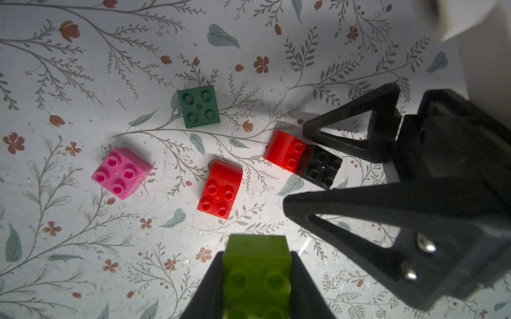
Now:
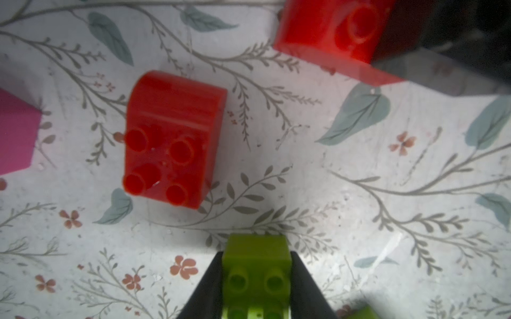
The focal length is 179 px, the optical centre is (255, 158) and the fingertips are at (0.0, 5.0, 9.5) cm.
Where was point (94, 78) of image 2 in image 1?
[185, 157]
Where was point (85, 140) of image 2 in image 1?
[170, 183]
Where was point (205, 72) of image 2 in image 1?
[235, 161]
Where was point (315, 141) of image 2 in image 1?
[276, 194]
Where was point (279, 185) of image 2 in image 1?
[259, 212]
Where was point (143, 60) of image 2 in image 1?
[209, 153]
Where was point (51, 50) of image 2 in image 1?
[168, 143]
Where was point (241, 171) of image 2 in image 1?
[243, 204]
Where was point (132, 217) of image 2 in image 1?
[182, 224]
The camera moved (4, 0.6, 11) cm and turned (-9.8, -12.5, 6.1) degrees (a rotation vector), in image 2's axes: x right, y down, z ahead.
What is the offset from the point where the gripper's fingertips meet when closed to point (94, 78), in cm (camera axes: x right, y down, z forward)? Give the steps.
Same point in image 1: (185, 157)
Lens distortion: small
Corrected for the turn = (185, 157) rotated by (9.8, 12.5, -6.1) degrees = (225, 132)
Parallax in x = 225 - 94 = 131 px
Pixels from centre = 225 - 255 = -30 px
Depth = (focal length * move right - pixels from centre * move ahead) / parallax = (179 * 4 - (-30) * 11) / 131 = (716 - (-330)) / 131 = 1046 / 131 = 8.0 cm
Right of the camera ≈ -7.3 cm
Down from the camera ≈ -3.4 cm
Offset = (right, down, depth) - fingertips = (-7.3, -3.4, 8.0) - (0.0, 5.0, 9.5) = (-7.3, -8.4, -1.5) cm
If I closed now, would that point be between the fingertips? no
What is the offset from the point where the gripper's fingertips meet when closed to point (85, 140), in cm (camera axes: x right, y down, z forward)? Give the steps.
Same point in image 1: (170, 183)
Lens distortion: small
Corrected for the turn = (170, 183) rotated by (9.8, 12.5, -6.1) degrees = (216, 158)
Parallax in x = 216 - 85 = 131 px
Pixels from centre = 216 - 255 = -39 px
Depth = (focal length * move right - pixels from centre * move ahead) / parallax = (179 * 4 - (-39) * 11) / 131 = (716 - (-429)) / 131 = 1145 / 131 = 8.7 cm
Right of the camera = (x - centre x) * depth / focal length = (85 - 255) * 8.7 / 179 = -8.3 cm
Down from the camera = (y - centre y) * depth / focal length = (140 - 158) * 8.7 / 179 = -0.9 cm
Offset = (right, down, depth) - fingertips = (-8.3, -0.9, 8.7) - (0.0, 5.0, 9.5) = (-8.3, -5.9, -0.8) cm
If I closed now, would that point be between the fingertips? no
